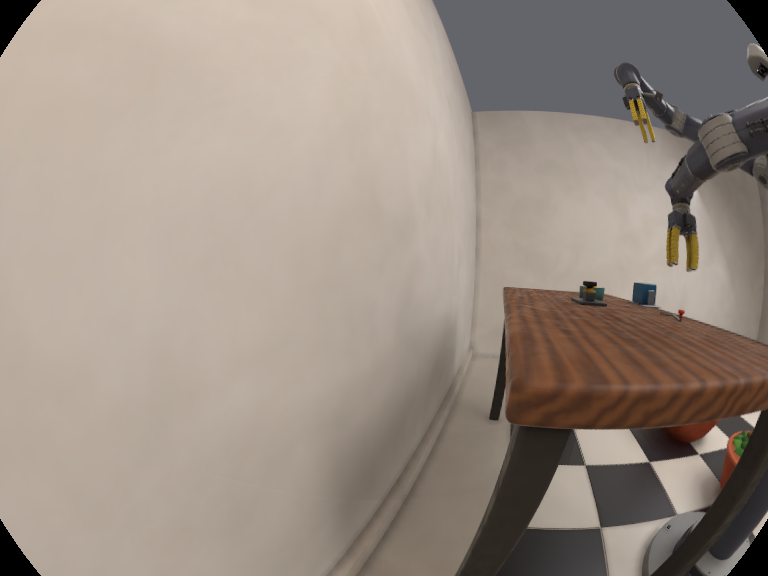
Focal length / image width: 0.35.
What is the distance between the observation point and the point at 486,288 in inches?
96.39

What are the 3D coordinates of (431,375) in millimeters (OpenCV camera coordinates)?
(205, 378, 1112)

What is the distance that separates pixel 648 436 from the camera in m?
0.827

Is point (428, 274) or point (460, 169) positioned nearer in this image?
point (428, 274)

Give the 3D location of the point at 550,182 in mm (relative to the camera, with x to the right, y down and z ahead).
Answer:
(1583, -1003, 2094)

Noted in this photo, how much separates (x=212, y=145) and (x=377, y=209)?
1.236 feet

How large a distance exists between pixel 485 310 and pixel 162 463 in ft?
8.516

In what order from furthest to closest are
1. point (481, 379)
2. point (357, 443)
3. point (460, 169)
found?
point (481, 379) > point (460, 169) > point (357, 443)

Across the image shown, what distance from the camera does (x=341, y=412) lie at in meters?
0.465

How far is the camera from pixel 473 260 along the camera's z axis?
2324 mm

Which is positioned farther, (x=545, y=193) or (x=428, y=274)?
(x=545, y=193)

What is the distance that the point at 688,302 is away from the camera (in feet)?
4.836

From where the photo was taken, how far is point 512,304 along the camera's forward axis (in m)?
0.677

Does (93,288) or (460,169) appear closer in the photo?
(93,288)

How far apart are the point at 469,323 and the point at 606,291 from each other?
141.1cm

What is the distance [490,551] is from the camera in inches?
9.04

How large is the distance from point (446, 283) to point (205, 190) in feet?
3.718

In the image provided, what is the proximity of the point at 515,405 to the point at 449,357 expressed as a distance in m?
1.355

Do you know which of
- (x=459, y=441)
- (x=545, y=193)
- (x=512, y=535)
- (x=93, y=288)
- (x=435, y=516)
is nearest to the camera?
(x=93, y=288)

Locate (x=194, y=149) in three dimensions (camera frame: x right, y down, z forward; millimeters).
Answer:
(-179, -131, 188)

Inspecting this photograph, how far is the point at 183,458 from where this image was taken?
0.182 meters

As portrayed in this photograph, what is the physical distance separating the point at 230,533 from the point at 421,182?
951mm

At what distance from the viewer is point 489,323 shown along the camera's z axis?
96.64 inches
